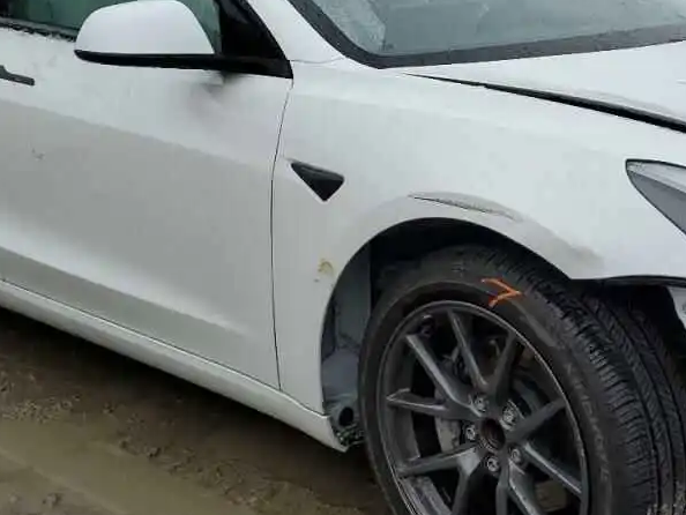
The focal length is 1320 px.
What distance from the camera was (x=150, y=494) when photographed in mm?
3282

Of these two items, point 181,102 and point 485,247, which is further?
point 181,102

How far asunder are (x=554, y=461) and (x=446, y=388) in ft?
0.88

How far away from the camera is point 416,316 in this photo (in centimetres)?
260

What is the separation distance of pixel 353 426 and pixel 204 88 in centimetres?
83

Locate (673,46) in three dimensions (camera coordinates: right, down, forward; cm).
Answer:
(78, -50, 306)

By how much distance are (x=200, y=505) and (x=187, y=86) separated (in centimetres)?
100

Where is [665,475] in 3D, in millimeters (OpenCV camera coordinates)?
(569, 385, 2293)

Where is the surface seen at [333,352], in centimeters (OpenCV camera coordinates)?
(-2, 21, 286)

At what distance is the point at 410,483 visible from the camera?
274cm

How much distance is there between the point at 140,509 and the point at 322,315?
2.54 ft

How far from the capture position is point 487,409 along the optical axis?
8.37 feet

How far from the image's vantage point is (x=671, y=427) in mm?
2287

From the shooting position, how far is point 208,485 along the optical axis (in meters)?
3.31

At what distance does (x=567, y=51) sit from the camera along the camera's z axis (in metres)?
2.95

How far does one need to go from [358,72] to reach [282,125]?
20 centimetres

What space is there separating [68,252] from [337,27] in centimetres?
101

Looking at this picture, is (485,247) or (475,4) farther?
(475,4)

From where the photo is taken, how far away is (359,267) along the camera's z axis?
2.78 meters

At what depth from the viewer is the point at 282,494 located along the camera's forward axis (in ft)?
10.7
